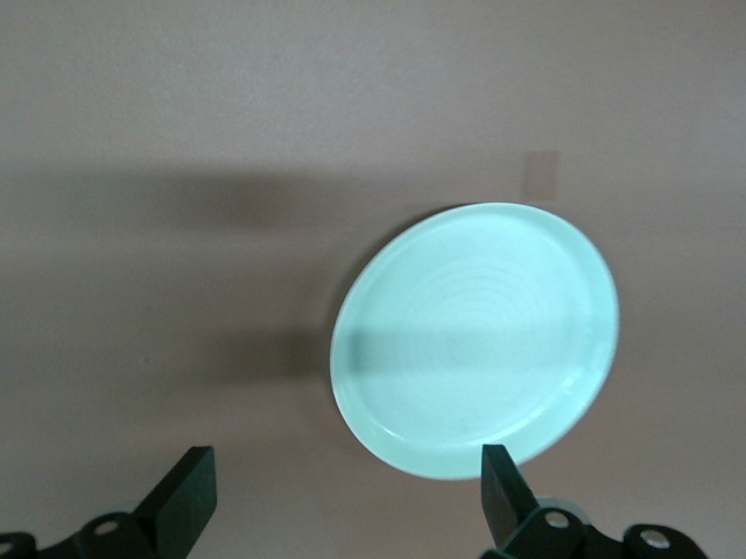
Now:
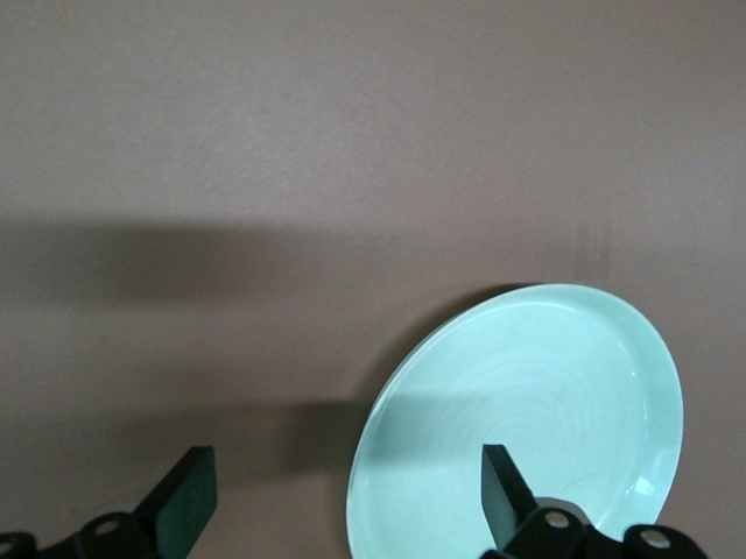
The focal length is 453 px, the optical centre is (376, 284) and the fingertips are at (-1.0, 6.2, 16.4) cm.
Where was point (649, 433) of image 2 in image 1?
[591, 329]
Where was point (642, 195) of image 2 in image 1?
[589, 126]
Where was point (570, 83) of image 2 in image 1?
[518, 29]
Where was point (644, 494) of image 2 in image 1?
[585, 379]
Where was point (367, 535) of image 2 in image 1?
[362, 411]
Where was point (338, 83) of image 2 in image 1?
[316, 43]
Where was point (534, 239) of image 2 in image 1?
[487, 165]
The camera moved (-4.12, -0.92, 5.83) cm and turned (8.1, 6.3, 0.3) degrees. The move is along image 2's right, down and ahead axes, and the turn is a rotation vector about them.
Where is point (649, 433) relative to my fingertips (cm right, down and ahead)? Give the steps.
Same point in image 1: (591, 329)
Lens distortion: small
Corrected for the turn = (591, 329) rotated by (-8.1, -6.3, -0.3) degrees = (537, 391)
Parallax in x = 537 - 649 = -112 px
Pixels from centre = 537 - 376 = 161 px
Depth = (focal length × move right - pixels from centre × move ahead) / parallax = (453 × (-4.12) - 161 × 5.83) / (-112) = (-1866.36 - 938.63) / (-112) = -2804.99 / (-112) = 25.0 cm
Right of the camera ≈ 15.2 cm
Down from the camera ≈ 8.4 cm
From the fingertips = (right, down, depth) - fingertips = (15.2, 8.4, 25.0) - (-1.0, 6.2, 16.4) = (16.2, 2.2, 8.6) cm
Between the fingers? no
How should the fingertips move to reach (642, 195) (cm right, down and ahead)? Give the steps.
Same point in image 1: (589, 126)
Lens distortion: small
Corrected for the turn = (589, 126) rotated by (-8.1, -6.3, -0.3) degrees = (524, 199)
Parallax in x = 524 - 642 = -118 px
Pixels from centre = 524 - 376 = 148 px
Depth = (focal length × move right - pixels from centre × move ahead) / parallax = (453 × (-4.12) - 148 × 5.83) / (-118) = (-1866.36 - 862.84) / (-118) = -2729.2 / (-118) = 23.1 cm
Right of the camera = (x - centre x) × depth / focal length = (642 - 376) × 23.1 / 453 = 13.6 cm
Down from the camera = (y - centre y) × depth / focal length = (195 - 284) × 23.1 / 453 = -4.5 cm
From the fingertips = (right, down, depth) - fingertips = (13.6, -4.5, 23.1) - (-1.0, 6.2, 16.4) = (14.6, -10.7, 6.7) cm
Between the fingers? no
